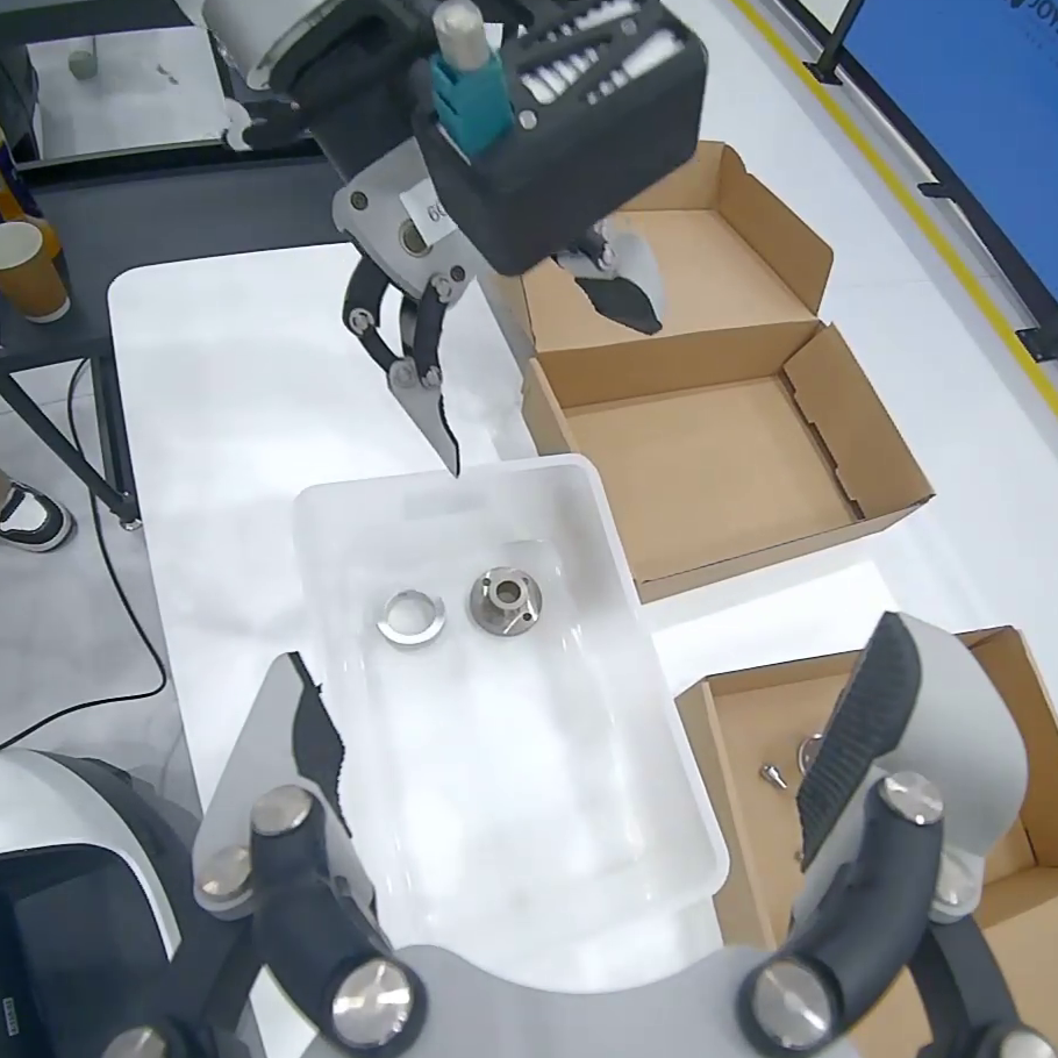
(1) Quick check: how far is the white tray seen at (509, 751) from the bench seen at (220, 366)? No need to be exact.
Solution: 0.39 m
(2) For a two-finger grasp, how wide is the flanged hub seen at (506, 598)? No need to be exact.
Solution: 0.05 m
(3) What's the camera's distance to the bench seen at (220, 366)? No need to be exact.
Solution: 0.44 m
(4) From this vantage point, how far off is the flanged hub seen at (506, 598)? No need to be exact.
Solution: 0.43 m
